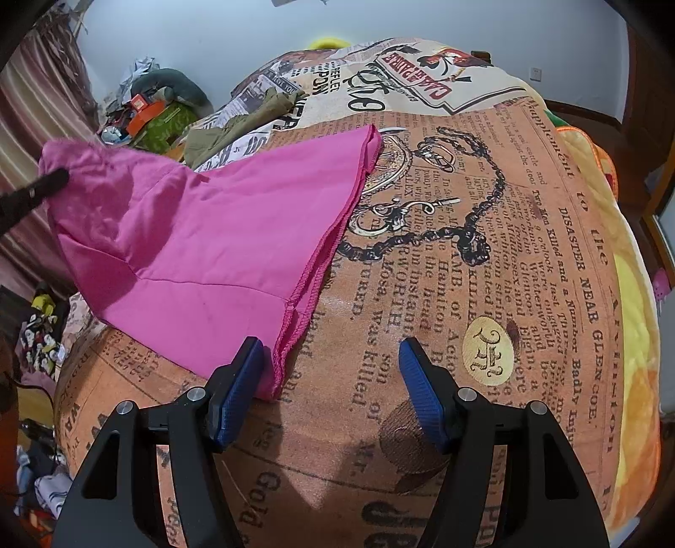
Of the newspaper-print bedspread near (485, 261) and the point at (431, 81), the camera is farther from the point at (431, 81).
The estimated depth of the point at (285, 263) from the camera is 149 millimeters.
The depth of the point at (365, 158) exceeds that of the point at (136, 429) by 167 millimeters.
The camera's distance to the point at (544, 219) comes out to 159 millimeters.
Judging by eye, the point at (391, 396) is 102 millimeters from the camera.
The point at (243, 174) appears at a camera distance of 227 millimeters.
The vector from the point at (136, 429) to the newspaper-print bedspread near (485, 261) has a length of 190 millimeters.
